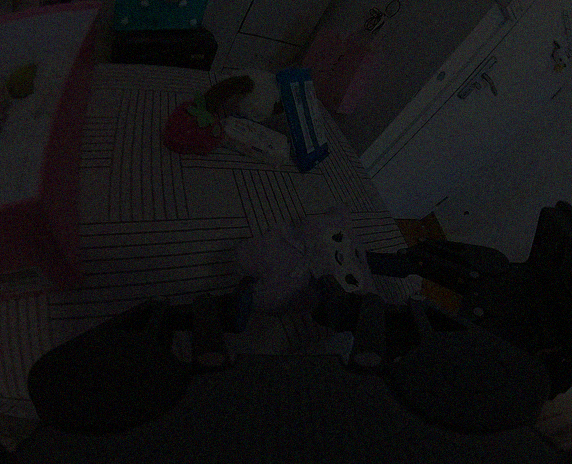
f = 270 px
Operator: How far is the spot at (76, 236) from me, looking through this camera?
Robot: 14.9 centimeters
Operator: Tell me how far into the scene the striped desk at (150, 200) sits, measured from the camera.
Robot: 21.0 centimeters
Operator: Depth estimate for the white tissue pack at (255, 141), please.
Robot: 28.4 centimeters
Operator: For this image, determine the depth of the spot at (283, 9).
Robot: 86.3 centimeters
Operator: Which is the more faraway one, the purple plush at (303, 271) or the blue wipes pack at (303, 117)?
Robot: the blue wipes pack
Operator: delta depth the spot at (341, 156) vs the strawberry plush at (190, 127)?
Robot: 16.3 centimeters
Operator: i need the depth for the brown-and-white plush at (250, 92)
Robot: 27.1 centimeters
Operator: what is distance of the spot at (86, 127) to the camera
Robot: 20.8 centimeters
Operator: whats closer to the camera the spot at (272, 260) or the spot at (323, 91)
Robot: the spot at (272, 260)
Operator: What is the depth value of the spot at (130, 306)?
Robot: 15.8 centimeters
